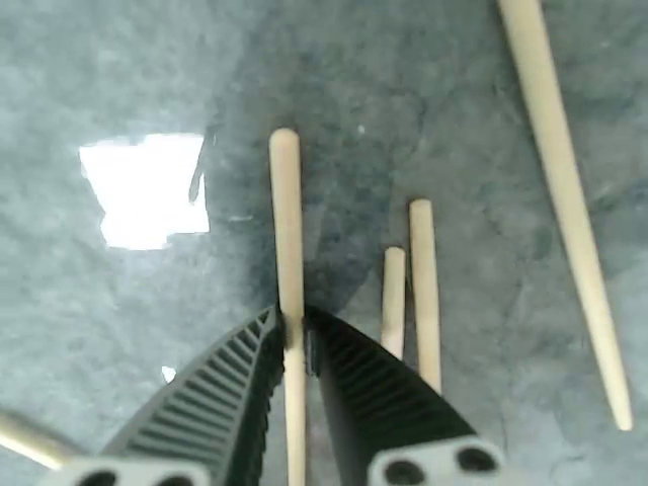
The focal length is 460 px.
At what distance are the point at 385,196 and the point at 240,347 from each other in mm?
46

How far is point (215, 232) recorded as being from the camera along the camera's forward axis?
0.337 ft

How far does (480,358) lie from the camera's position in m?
0.12

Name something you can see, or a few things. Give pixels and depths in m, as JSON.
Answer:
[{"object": "longer stick", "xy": [564, 193], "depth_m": 0.095}]

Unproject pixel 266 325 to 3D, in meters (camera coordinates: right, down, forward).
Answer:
(-0.013, 0.019, 0.107)

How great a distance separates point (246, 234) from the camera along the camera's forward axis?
0.10m

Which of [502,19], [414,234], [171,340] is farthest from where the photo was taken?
[171,340]

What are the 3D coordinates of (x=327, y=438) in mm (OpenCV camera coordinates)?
(2, 62, 145)

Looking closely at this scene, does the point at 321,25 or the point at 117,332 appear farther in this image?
the point at 117,332

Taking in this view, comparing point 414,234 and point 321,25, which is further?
point 414,234

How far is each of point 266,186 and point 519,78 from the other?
0.05m

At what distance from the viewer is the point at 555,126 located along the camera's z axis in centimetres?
8.6

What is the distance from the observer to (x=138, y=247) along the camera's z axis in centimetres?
10.5

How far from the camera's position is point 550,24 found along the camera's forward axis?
0.259 feet

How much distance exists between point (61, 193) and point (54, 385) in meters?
0.07

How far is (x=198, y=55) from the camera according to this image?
0.269 ft

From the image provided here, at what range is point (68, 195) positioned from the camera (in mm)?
98

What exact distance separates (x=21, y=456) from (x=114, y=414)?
1.78 inches
